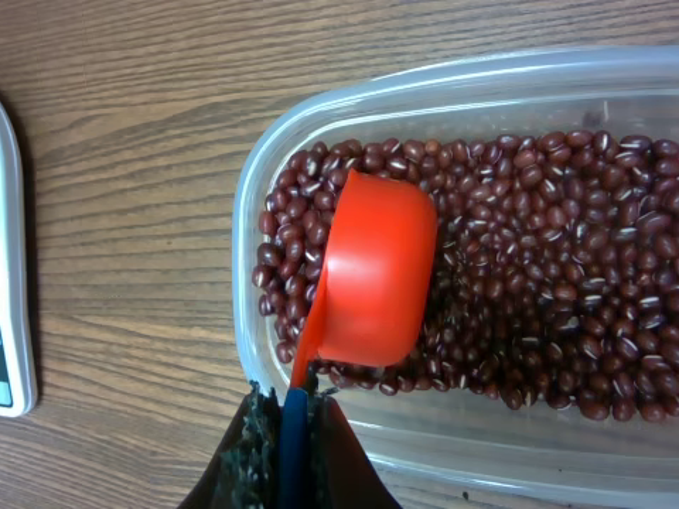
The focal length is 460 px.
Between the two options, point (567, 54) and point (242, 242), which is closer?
point (567, 54)

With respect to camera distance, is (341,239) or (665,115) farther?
(665,115)

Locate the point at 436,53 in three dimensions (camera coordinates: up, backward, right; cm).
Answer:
(8.7, -20.1, 4.2)

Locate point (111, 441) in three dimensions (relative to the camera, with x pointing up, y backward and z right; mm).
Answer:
(-111, -260, -135)

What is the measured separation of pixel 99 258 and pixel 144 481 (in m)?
0.13

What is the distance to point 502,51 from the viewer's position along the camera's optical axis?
19.3 cm

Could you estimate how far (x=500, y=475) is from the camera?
133mm

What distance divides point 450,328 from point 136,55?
21.9 centimetres

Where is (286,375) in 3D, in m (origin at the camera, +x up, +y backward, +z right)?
(-0.041, -0.155, -0.018)

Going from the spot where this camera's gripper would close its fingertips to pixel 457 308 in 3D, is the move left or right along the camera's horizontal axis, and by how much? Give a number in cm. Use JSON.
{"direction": "right", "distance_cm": 5.1}

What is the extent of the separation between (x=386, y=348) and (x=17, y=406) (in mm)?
251

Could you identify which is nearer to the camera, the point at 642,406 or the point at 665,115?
the point at 642,406

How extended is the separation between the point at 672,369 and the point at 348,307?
0.10 m

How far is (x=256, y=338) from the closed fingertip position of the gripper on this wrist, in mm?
59

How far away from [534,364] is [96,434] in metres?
0.24

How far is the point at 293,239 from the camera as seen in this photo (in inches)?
5.99

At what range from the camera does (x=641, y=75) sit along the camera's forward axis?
0.12 m

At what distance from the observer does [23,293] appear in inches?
10.30

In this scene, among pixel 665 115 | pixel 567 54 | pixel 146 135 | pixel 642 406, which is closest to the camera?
pixel 567 54

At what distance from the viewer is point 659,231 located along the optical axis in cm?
15.1

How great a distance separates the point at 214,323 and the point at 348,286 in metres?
0.13

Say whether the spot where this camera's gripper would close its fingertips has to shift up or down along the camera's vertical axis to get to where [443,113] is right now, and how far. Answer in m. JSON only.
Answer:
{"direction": "up", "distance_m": 0.078}

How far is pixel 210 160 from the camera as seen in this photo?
0.769 ft

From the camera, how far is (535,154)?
0.16 metres

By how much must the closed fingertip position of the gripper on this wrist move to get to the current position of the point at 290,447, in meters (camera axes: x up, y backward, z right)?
(0.004, 0.022, 0.000)

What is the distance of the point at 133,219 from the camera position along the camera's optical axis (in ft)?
0.82

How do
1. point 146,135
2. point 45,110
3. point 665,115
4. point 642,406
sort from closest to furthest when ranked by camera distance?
point 642,406 < point 665,115 < point 146,135 < point 45,110
